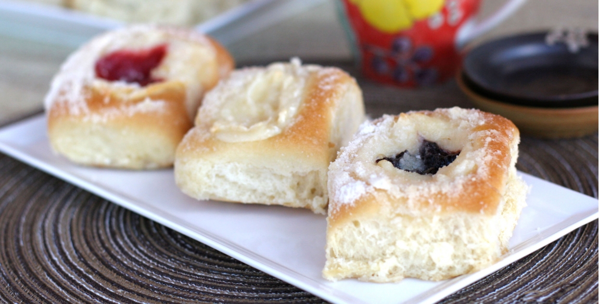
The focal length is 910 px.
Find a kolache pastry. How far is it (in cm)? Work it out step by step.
Position in the image: (423, 196)
Edges: (326, 246), (517, 147)
Span in the image = √((517 − 326)² + (246 − 147)²) = 215 px
Actual span ≈ 7.4 cm
Distance from the camera = focal length × actual span ÷ span in the image = 910 × 7.4 ÷ 215 = 31.3 cm
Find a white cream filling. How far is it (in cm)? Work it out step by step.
Position in the image: (258, 102)
Edges: (212, 133), (306, 70)
Span in the image = √((306 − 212)² + (133 − 70)²) = 113 px
Actual span ≈ 4.8 cm
Distance from the camera = focal length × actual span ÷ span in the image = 910 × 4.8 ÷ 113 = 38.7 cm
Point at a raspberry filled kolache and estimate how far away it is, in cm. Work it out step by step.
Position in the image: (132, 95)
Edges: (51, 142), (222, 47)
Span in the image = √((222 − 51)² + (142 − 47)²) = 196 px
Actual span ≈ 8.9 cm
Distance from the camera = focal length × actual span ÷ span in the image = 910 × 8.9 ÷ 196 = 41.3 cm
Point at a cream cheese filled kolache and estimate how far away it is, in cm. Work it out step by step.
Position in the image: (270, 135)
Edges: (177, 182), (360, 91)
Span in the image = √((360 − 177)² + (182 − 91)²) = 204 px
Actual span ≈ 8.3 cm
Distance from the camera = focal length × actual span ÷ span in the image = 910 × 8.3 ÷ 204 = 37.0 cm
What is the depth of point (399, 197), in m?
0.309
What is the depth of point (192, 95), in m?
0.419
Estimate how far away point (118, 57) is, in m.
0.434
